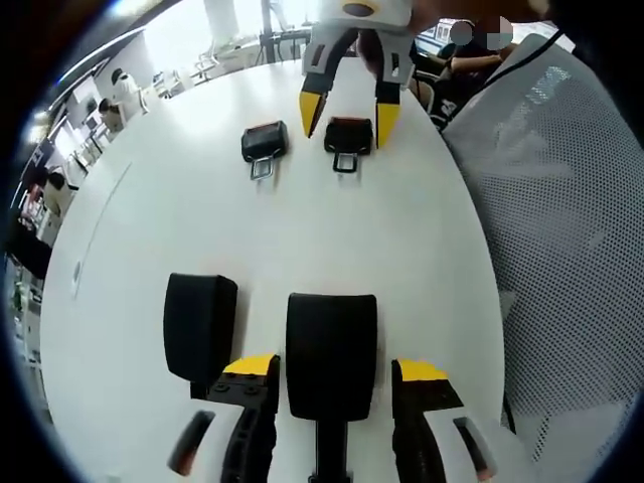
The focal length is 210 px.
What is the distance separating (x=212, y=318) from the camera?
0.11 m

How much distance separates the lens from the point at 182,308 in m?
0.11

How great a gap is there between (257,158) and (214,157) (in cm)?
6.9

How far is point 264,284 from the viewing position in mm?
143

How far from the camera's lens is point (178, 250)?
0.15 m

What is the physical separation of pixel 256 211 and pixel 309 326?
4.37 inches

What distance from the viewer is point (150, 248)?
15.7cm

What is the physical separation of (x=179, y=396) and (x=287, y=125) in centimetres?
30.5

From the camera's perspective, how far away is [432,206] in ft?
0.56

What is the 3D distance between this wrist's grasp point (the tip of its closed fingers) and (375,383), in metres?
0.03

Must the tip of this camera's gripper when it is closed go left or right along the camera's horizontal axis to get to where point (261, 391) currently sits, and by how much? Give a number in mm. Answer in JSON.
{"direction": "left", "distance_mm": 32}

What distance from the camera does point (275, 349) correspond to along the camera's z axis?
12.5 cm

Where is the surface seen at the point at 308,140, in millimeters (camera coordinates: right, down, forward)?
(-26, -128, 208)

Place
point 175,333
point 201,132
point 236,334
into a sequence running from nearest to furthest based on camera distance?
point 175,333, point 236,334, point 201,132

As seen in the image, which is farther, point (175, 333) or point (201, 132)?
point (201, 132)

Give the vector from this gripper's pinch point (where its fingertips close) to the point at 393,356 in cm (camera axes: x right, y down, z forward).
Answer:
(3.6, 0.6, 0.7)

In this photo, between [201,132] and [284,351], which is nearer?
[284,351]

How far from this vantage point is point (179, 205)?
0.579 feet

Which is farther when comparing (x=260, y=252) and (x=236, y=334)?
(x=260, y=252)

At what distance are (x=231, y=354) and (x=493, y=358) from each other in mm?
193

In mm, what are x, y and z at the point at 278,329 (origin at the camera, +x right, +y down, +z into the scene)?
(-35, 47, 130)

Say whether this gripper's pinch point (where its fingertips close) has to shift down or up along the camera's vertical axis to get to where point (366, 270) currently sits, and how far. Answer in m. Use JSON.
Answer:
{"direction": "up", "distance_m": 0.049}

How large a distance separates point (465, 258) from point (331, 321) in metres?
0.12

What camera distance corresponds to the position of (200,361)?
98mm

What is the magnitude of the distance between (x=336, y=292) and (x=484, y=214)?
0.17 meters

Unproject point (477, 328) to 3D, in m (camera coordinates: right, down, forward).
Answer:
(0.109, 0.054, 0.127)

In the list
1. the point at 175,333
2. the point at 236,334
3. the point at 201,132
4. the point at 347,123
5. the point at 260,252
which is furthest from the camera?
the point at 201,132
